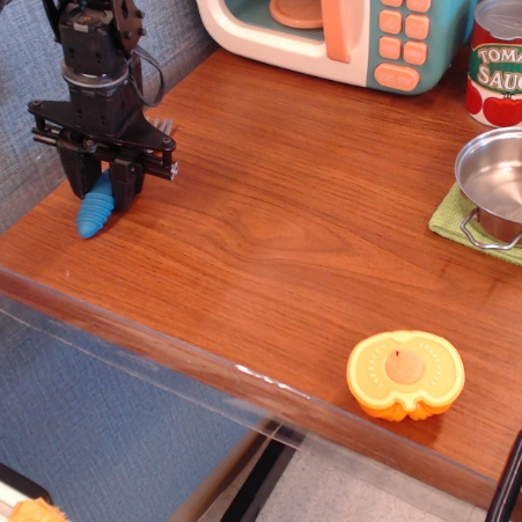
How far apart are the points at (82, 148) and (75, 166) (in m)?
0.01
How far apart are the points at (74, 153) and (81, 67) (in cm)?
6.9
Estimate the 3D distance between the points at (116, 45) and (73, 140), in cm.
8.3
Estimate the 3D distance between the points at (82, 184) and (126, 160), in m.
0.05
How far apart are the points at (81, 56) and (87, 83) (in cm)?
1.6
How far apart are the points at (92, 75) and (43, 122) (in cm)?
7.4
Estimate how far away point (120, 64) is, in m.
0.45
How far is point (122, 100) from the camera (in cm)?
45.9
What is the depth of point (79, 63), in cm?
42.7
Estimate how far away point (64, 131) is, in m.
0.48
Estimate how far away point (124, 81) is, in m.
0.46
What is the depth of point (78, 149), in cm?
47.7
